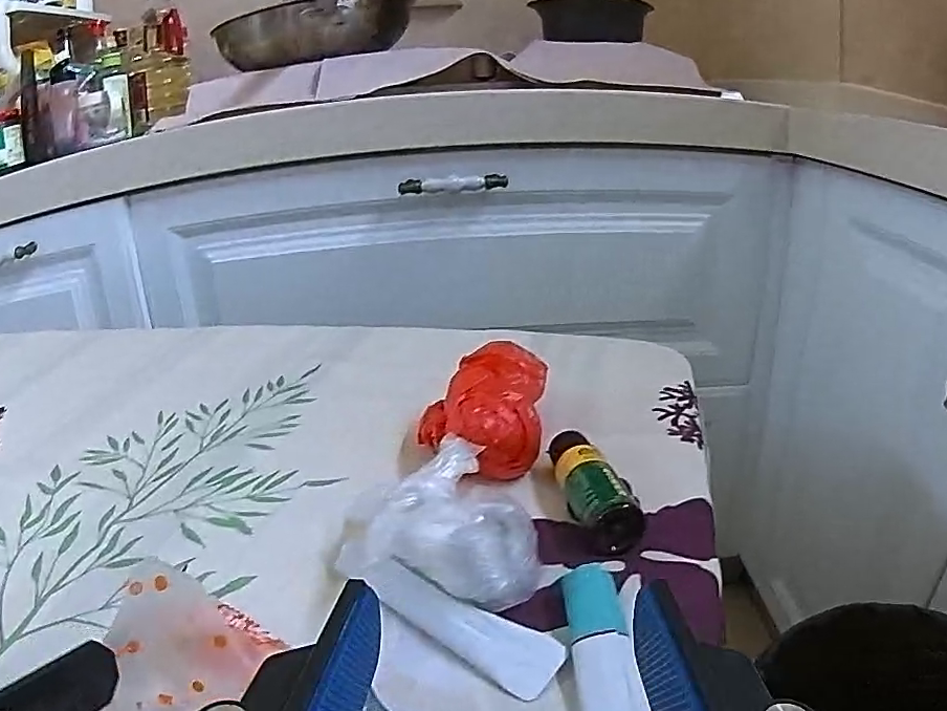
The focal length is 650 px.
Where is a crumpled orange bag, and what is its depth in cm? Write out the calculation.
Position in the image: (489, 410)
Edge pixels: (448, 383), (542, 434)
Size in pixels = sqrt((542 - 448)^2 + (434 - 383)^2) = 107 px
Actual size: about 4.8 cm
Distance = focal length * actual size / size in pixels = 650 * 4.8 / 107 = 29.2 cm
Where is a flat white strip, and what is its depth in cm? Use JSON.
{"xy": [474, 630], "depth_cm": 20.2}
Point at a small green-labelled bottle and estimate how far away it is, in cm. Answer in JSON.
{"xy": [596, 488], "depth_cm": 24.9}
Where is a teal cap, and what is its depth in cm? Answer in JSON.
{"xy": [592, 602], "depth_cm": 20.7}
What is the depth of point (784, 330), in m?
0.781
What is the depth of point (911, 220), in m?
0.498
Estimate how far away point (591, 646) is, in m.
0.193
